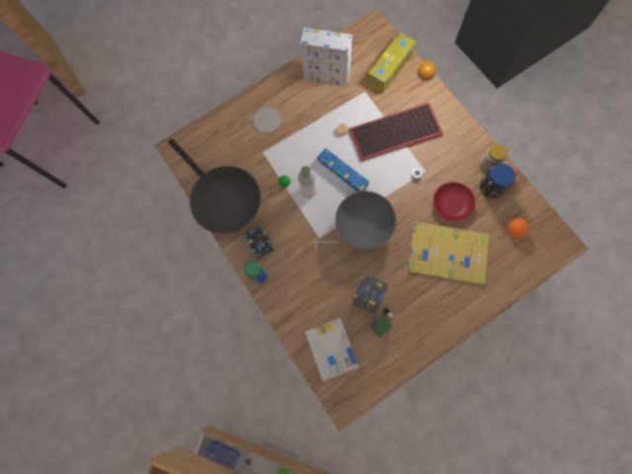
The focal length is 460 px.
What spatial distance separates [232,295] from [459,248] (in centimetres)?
112.2

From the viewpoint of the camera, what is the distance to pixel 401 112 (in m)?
1.601

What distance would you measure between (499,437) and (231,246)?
1.413 metres

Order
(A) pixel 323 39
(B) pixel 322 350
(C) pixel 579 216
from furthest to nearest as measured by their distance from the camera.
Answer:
1. (C) pixel 579 216
2. (A) pixel 323 39
3. (B) pixel 322 350

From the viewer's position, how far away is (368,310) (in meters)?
1.415

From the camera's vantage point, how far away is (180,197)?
7.526ft

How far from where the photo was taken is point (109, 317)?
2156 millimetres

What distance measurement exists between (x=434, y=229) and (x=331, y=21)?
1583mm

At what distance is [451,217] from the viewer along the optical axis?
4.922 feet

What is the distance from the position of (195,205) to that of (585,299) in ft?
5.790

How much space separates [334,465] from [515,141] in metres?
1.758

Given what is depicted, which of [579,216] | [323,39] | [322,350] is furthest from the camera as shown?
[579,216]

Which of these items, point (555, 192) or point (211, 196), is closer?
point (211, 196)

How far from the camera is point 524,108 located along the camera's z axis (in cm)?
233.4

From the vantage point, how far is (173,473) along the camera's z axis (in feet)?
4.418

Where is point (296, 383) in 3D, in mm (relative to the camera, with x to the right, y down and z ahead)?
(-86, 657, 2041)

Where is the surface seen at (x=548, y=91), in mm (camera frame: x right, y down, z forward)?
(1200, -751, 2352)

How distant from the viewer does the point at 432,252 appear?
1477 millimetres

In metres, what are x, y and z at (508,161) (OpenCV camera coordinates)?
(0.655, -0.257, 1.554)

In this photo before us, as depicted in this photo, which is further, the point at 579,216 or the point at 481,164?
the point at 579,216

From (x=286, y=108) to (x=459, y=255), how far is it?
0.792 metres

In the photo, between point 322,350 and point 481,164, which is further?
point 481,164

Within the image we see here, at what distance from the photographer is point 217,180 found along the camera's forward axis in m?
1.580
